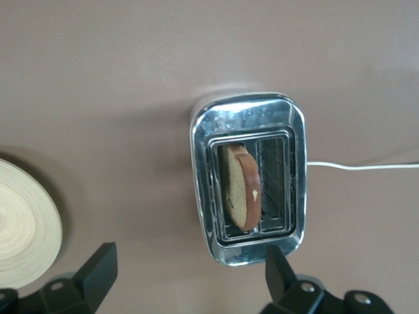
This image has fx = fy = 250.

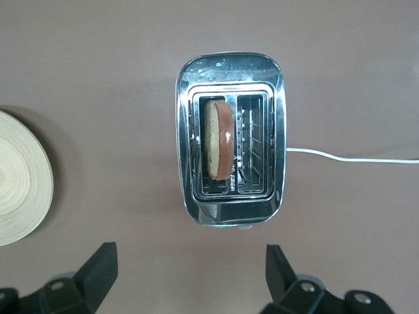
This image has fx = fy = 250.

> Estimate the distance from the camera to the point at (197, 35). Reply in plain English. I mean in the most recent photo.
Around 49.8 cm.
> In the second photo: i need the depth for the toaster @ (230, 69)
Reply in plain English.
Roughly 33.7 cm from the viewpoint.
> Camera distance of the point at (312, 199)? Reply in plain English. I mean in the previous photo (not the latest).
About 56.4 cm from the camera.
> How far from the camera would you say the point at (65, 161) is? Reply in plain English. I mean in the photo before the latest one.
Its depth is about 49.6 cm.
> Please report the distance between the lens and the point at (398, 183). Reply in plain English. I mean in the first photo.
I'd estimate 56.9 cm.
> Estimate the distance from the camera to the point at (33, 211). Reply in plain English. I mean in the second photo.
It's roughly 53.6 cm from the lens.
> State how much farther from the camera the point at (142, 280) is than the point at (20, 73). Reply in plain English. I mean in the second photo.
Just about 8.5 cm.
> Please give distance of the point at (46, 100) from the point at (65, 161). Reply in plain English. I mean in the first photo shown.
Around 11.9 cm.
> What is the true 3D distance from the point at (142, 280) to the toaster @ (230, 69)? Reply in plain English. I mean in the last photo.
I get 51.5 cm.
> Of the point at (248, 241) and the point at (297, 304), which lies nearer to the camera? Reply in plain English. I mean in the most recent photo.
The point at (297, 304), by the look of it.
